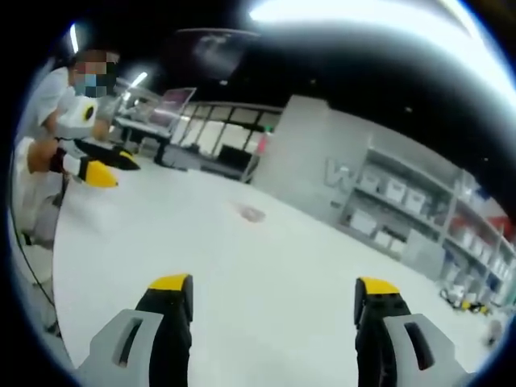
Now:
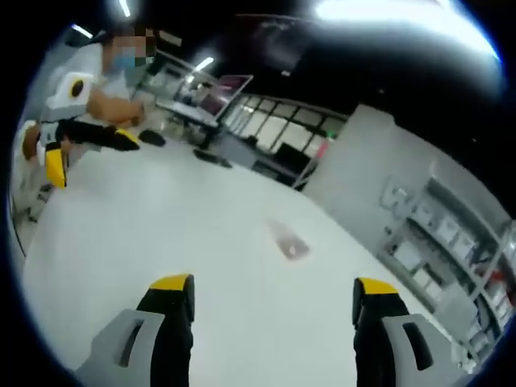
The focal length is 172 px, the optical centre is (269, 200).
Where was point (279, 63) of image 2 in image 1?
[217, 73]
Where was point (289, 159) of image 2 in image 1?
[231, 159]
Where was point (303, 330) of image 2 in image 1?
[276, 257]
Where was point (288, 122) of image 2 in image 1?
[225, 124]
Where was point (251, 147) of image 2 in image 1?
[195, 154]
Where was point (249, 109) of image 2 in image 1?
[186, 118]
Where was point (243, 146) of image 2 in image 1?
[187, 154]
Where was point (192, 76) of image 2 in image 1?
[128, 93]
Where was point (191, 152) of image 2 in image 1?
[153, 163]
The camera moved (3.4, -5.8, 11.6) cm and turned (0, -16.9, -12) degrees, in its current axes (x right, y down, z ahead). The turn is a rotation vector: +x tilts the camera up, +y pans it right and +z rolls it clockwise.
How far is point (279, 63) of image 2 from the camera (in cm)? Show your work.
Same point in image 1: (217, 73)
Lens distortion: too large to triangulate
Depth by eye ≈ 48.1 cm
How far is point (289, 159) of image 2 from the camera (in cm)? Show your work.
Same point in image 1: (231, 159)
Lens distortion: small
Without the rotation = (231, 159) rotated by (0, 16.9, 12) degrees = (291, 158)
Parallax in x = 291 - 289 = 2 px, too small to triangulate
Depth by eye ≈ 351.3 cm
